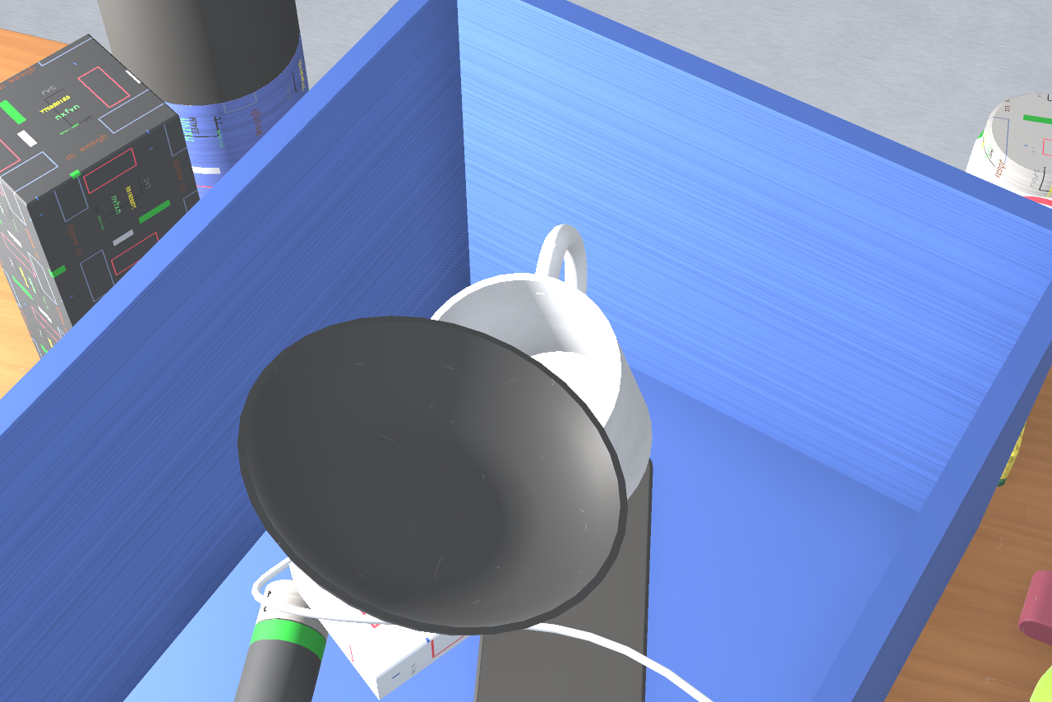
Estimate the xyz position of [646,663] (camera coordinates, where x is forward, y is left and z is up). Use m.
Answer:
(0.679, -0.050, -0.131)

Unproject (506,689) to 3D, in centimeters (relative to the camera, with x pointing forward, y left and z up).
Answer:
(72.5, 0.9, -15.2)

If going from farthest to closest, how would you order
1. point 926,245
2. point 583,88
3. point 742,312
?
point 742,312, point 583,88, point 926,245

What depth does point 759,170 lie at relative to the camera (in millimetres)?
677

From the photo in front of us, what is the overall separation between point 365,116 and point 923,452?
0.300 m

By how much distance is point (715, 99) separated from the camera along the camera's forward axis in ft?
2.169

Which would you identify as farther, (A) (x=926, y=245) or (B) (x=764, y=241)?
(B) (x=764, y=241)

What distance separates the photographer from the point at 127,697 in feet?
2.402

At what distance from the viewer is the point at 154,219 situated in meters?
0.712

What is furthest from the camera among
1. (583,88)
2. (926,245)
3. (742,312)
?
(742,312)

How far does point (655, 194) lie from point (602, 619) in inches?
7.72

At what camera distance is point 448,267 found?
833mm

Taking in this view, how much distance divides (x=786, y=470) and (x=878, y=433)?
59 mm

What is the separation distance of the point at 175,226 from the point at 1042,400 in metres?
0.459

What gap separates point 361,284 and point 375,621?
16.0 cm

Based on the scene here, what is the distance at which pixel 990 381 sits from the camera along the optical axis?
690 millimetres

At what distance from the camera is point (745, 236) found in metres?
0.712

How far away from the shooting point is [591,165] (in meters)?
0.738

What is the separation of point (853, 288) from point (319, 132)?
237 millimetres

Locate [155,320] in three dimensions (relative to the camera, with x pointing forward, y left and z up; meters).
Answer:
(0.610, 0.140, 0.012)

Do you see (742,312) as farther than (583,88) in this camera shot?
Yes

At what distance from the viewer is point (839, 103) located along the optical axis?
2.056 meters
